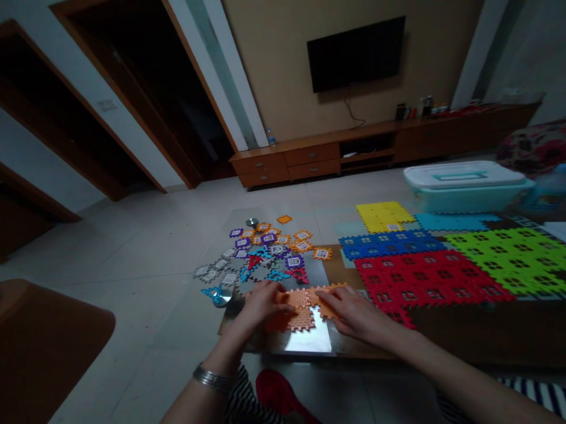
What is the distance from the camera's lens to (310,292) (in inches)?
17.13

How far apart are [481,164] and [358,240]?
532 mm

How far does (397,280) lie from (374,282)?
0.164 ft

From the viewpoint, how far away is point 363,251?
0.517m

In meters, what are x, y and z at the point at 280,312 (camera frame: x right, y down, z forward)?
(-0.006, 0.250, 0.357)

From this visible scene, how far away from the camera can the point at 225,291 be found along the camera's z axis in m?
0.493

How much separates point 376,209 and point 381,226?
10.8 cm

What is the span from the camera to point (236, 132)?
6.141 feet

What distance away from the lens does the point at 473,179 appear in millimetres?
542

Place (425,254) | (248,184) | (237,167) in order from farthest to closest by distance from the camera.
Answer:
(248,184) > (237,167) > (425,254)

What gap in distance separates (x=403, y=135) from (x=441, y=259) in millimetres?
1590

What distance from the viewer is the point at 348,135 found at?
2019mm

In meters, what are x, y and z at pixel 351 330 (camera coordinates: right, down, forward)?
(0.112, 0.256, 0.312)

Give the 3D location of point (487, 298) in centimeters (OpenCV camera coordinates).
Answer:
(38.1, 21.5, 35.7)

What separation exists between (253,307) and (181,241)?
146.2cm

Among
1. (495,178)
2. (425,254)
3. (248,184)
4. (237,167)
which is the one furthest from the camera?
(248,184)

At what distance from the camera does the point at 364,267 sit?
47.1 centimetres

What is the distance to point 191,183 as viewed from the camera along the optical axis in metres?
2.616

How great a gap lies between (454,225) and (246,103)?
1.962m

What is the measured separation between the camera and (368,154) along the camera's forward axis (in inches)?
69.40

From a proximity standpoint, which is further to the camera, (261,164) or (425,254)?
(261,164)

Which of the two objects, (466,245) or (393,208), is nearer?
(466,245)
